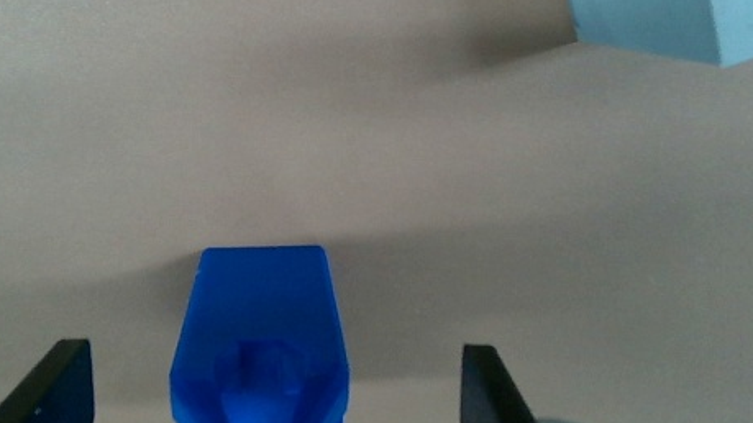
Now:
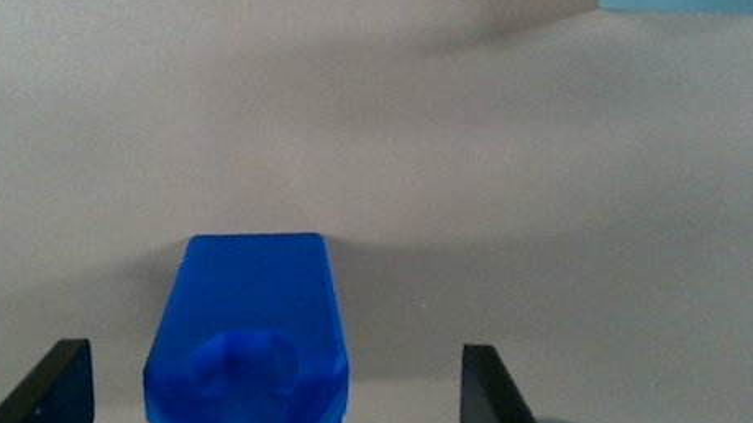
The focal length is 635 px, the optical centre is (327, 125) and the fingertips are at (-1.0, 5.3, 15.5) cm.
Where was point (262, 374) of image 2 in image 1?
[273, 377]
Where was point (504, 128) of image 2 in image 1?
[491, 147]
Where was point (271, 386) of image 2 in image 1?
[280, 387]
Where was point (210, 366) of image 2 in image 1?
[227, 369]
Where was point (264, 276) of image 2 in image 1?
[272, 285]
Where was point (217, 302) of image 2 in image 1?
[230, 310]
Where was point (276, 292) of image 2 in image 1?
[283, 300]
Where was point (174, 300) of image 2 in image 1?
[192, 311]
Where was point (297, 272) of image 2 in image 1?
[302, 284]
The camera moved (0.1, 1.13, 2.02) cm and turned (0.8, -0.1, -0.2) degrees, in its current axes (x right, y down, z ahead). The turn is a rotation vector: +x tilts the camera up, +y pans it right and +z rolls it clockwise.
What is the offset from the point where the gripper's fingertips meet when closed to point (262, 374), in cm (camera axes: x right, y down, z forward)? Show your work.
In image 1: (273, 377)
Lens distortion: small
With the camera's turn undone = (273, 377) rotated by (-0.8, 0.1, 0.2) degrees = (273, 387)
Disparity in y = 387 - 374 = 13 px
Pixels from centre = 387 - 125 = 262 px
Depth = (focal length × move down - pixels from centre × move ahead) / disparity = (635 × 1.13 - 262 × 2.02) / 13 = (717.55 - 529.24) / 13 = 188.31 / 13 = 14.5 cm
Right of the camera = (x - centre x) × depth / focal length = (262 - 327) × 14.5 / 635 = -1.5 cm
Down from the camera = (y - centre y) × depth / focal length = (374 - 125) × 14.5 / 635 = 5.7 cm
From the fingertips = (right, down, depth) - fingertips = (-1.5, 5.7, 14.5) - (-1.0, 5.3, 15.5) = (-0.5, 0.4, -1.0) cm
Is that point where the fingertips would close? yes
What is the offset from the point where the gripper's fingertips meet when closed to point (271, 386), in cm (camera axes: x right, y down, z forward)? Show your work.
In image 1: (280, 387)
Lens distortion: small
With the camera's turn undone = (280, 387) rotated by (-0.8, 0.1, 0.2) degrees = (280, 397)
Disparity in y = 397 - 386 = 11 px
Pixels from centre = 397 - 125 = 272 px
Depth = (focal length × move down - pixels from centre × move ahead) / disparity = (635 × 1.13 - 272 × 2.02) / 11 = (717.55 - 549.44) / 11 = 168.11 / 11 = 15.3 cm
Right of the camera = (x - centre x) × depth / focal length = (271 - 327) × 15.3 / 635 = -1.3 cm
Down from the camera = (y - centre y) × depth / focal length = (386 - 125) × 15.3 / 635 = 6.3 cm
From the fingertips = (right, down, depth) - fingertips = (-1.3, 6.3, 15.3) - (-1.0, 5.3, 15.5) = (-0.3, 1.0, -0.2) cm
Is that point where the fingertips would close? maybe
